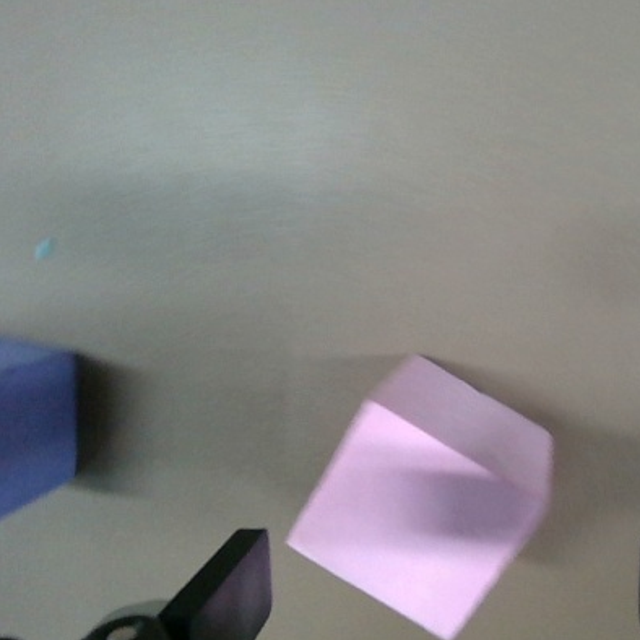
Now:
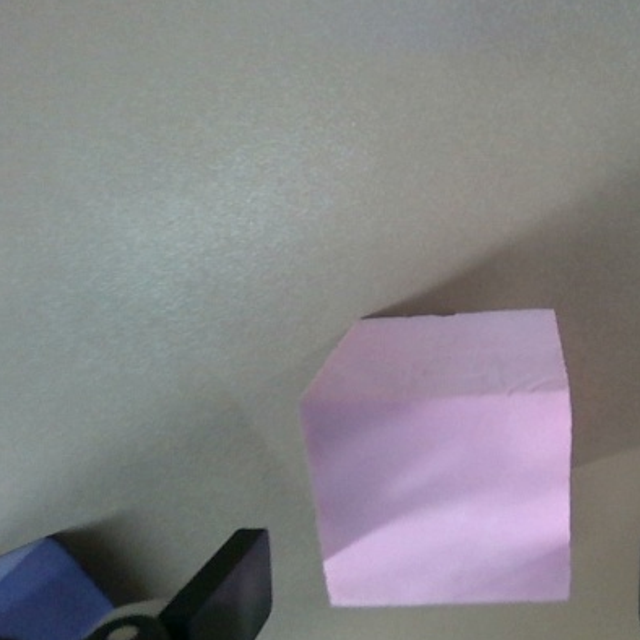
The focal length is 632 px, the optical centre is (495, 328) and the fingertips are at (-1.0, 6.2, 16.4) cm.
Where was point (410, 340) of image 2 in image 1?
[450, 396]
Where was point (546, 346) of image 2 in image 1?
[539, 459]
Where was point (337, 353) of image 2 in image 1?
[397, 371]
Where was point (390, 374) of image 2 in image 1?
[431, 414]
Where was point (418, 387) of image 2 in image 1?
[448, 437]
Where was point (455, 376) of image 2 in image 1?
[474, 444]
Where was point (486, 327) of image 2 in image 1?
[504, 419]
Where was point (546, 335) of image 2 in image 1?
[541, 450]
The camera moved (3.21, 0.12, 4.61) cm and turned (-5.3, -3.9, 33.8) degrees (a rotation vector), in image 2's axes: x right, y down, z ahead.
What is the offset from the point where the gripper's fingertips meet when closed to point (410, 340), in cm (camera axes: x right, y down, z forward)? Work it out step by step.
In image 1: (450, 396)
Lens distortion: small
Corrected for the turn = (450, 396) rotated by (5.3, 3.9, -33.8) degrees = (519, 342)
Shift in x = 519 − 410 = 109 px
Pixels from centre = 519 − 495 = 24 px
Depth = (focal length × move right − pixels from centre × move ahead) ÷ shift = (632 × 3.21 − 24 × 4.61) ÷ 109 = (2028.72 − 110.64) ÷ 109 = 1918.08 ÷ 109 = 17.6 cm
Right of the camera = (x − centre x) × depth ÷ focal length = (410 − 495) × 17.6 ÷ 632 = -2.4 cm
Down from the camera = (y − centre y) × depth ÷ focal length = (340 − 328) × 17.6 ÷ 632 = 0.3 cm
From the fingertips = (right, down, depth) − fingertips = (-2.4, 0.3, 17.6) − (-1.0, 6.2, 16.4) = (-1.4, -5.9, 1.2) cm
Is that point where the fingertips would close? no
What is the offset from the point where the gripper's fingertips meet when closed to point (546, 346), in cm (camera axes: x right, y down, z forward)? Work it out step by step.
In image 1: (539, 459)
Lens distortion: small
Corrected for the turn = (539, 459) rotated by (5.3, 3.9, -33.8) degrees = (628, 345)
Shift in x = 628 − 546 = 82 px
Pixels from centre = 628 − 495 = 133 px
Depth = (focal length × move right − pixels from centre × move ahead) ÷ shift = (632 × 3.21 − 133 × 4.61) ÷ 82 = (2028.72 − 613.13) ÷ 82 = 1415.59 ÷ 82 = 17.3 cm
Right of the camera = (x − centre x) × depth ÷ focal length = (546 − 495) × 17.3 ÷ 632 = 1.4 cm
Down from the camera = (y − centre y) × depth ÷ focal length = (346 − 328) × 17.3 ÷ 632 = 0.5 cm
From the fingertips = (right, down, depth) − fingertips = (1.4, 0.5, 17.3) − (-1.0, 6.2, 16.4) = (2.4, -5.7, 0.9) cm
Is that point where the fingertips would close? no
